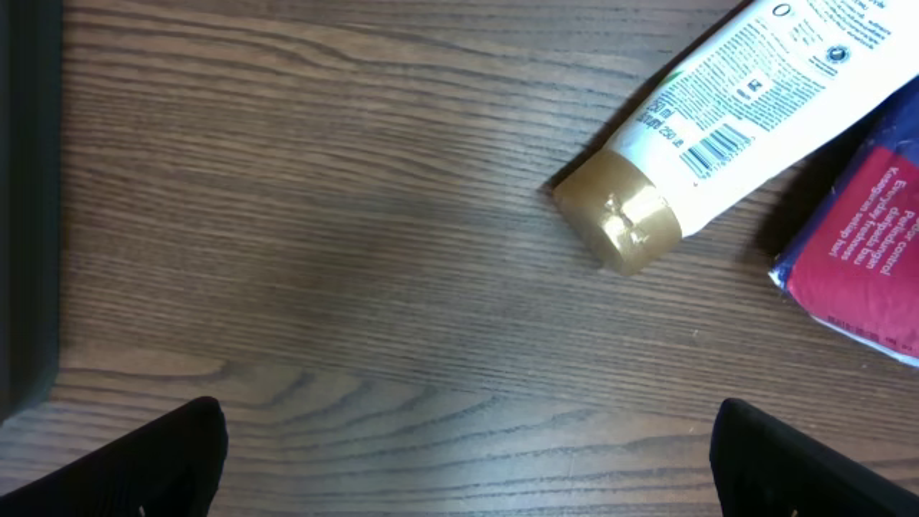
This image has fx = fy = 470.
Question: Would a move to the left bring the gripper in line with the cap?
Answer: nope

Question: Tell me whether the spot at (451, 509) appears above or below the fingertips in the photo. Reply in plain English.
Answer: In the photo, the spot at (451, 509) is below the fingertips.

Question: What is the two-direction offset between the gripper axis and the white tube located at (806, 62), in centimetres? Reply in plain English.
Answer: Move 12.8cm to the right and 6.3cm up.

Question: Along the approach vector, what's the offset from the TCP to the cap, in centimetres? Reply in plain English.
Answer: Still 8.9cm.

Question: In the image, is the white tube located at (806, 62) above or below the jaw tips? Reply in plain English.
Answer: The white tube located at (806, 62) appears above the jaw tips in the image.

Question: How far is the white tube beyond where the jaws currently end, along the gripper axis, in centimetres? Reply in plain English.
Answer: Something like 11.5cm.

